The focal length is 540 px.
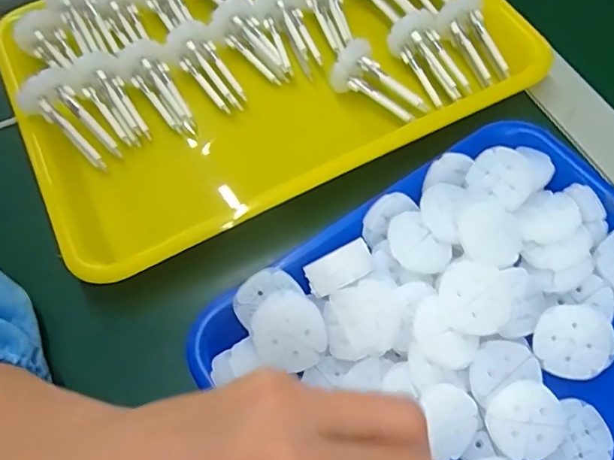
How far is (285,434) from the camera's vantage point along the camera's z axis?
151 millimetres

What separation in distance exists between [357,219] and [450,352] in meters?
0.09

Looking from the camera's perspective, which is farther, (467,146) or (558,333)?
(467,146)

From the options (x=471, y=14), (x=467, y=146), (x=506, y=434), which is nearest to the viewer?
(x=506, y=434)

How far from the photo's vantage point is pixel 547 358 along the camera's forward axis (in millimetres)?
257

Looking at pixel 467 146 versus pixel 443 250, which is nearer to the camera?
pixel 443 250

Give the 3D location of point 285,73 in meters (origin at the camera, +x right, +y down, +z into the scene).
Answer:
(-0.013, -0.106, 0.378)

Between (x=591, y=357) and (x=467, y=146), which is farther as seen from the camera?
(x=467, y=146)

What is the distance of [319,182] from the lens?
1.069 ft

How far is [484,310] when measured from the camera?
0.25 m

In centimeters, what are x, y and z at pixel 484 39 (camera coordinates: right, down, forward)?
(12.2, -12.8, 36.7)

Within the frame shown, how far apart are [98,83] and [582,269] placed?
325mm

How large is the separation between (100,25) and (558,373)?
386mm

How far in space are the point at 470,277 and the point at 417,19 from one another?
0.19m

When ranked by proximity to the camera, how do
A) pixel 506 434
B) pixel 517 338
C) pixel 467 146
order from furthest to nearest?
pixel 467 146, pixel 517 338, pixel 506 434

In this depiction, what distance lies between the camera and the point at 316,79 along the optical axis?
1.255 ft

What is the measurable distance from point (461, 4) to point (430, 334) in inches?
9.11

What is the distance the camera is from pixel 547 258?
0.28 metres

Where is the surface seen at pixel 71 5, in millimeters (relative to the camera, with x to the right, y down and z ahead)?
(-167, -160, 411)

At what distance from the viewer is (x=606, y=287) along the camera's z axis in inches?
10.71

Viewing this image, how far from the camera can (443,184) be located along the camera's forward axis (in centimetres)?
29.5

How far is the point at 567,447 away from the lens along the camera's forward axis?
24.4 centimetres

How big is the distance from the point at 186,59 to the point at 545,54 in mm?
243
